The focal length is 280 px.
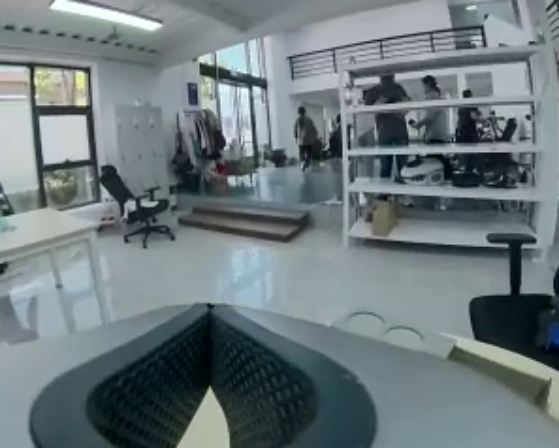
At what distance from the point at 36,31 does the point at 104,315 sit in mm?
3613

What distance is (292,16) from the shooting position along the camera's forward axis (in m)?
3.031

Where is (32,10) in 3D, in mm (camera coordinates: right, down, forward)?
(-2593, -2264, 1764)

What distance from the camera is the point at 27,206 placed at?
2.986 m

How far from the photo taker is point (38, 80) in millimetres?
2694

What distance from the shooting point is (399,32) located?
22.006 ft

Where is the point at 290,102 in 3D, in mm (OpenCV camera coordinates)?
(357, -2915, 6580)

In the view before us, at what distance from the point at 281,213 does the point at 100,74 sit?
345.9 cm

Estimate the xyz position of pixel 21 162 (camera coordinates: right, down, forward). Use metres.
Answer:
(-3.457, -0.702, 2.794)

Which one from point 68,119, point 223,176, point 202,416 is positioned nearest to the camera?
point 202,416

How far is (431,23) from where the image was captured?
6.432 meters

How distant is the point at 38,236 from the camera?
1335 millimetres

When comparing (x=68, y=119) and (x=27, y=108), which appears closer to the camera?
(x=27, y=108)

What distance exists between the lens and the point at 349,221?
3.191 meters

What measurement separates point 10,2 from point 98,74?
6.051ft

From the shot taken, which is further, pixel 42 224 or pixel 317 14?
pixel 317 14

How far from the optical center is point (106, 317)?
1.796m

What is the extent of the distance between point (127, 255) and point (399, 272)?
2.873m

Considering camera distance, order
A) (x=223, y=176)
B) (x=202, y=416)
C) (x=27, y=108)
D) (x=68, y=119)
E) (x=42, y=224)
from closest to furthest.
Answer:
1. (x=202, y=416)
2. (x=42, y=224)
3. (x=27, y=108)
4. (x=68, y=119)
5. (x=223, y=176)

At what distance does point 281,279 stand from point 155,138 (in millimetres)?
3039

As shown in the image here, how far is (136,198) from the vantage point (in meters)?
3.126

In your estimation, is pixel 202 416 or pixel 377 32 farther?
pixel 377 32

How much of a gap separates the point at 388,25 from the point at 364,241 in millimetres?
6840
